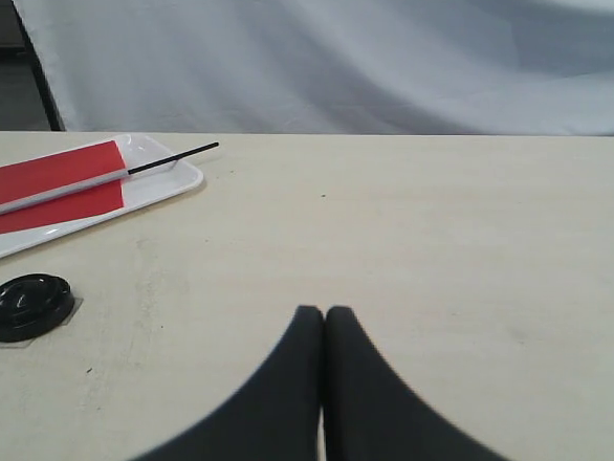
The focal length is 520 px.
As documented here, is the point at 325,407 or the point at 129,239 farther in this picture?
the point at 129,239

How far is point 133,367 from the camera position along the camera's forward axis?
368 millimetres

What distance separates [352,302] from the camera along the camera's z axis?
41.6cm

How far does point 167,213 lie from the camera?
1.791 feet

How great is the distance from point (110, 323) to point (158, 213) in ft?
0.546

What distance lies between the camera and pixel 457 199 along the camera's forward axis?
0.554 metres

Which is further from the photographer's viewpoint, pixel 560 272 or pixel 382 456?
pixel 560 272

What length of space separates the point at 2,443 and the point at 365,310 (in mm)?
254

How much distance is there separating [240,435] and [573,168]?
2.101 feet

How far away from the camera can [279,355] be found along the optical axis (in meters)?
0.092

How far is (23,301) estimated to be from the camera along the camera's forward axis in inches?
15.79

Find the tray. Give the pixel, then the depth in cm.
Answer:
(177,184), 59.4 cm

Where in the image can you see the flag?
(50, 177)

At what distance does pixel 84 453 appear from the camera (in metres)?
0.313

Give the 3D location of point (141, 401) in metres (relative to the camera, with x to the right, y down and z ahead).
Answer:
(-0.107, 0.111, 0.343)

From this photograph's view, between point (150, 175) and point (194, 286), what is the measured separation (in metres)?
0.232

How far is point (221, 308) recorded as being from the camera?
1.364ft

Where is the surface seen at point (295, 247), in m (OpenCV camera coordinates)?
(-0.010, 0.016, 0.484)

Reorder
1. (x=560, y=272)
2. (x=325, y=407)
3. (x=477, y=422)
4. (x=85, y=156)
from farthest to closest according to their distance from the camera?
(x=85, y=156)
(x=560, y=272)
(x=477, y=422)
(x=325, y=407)
